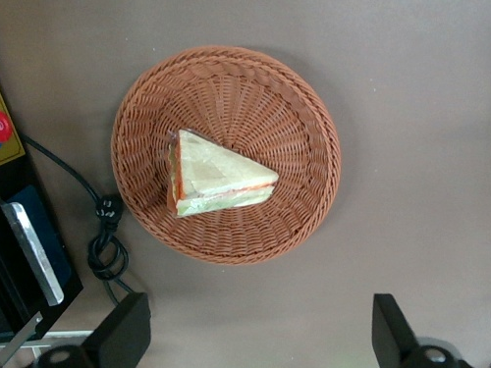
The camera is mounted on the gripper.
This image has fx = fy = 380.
Input: by how far is the round reddish-brown wicker basket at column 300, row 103 above or below the gripper axis in the wrist cam image
Output: up by 0.091 meters
Input: left or right of the jaws: the round reddish-brown wicker basket
Output: right
Input: In the direction the gripper is pointing, how far off is the round reddish-brown wicker basket?
Output: ~0.329 meters
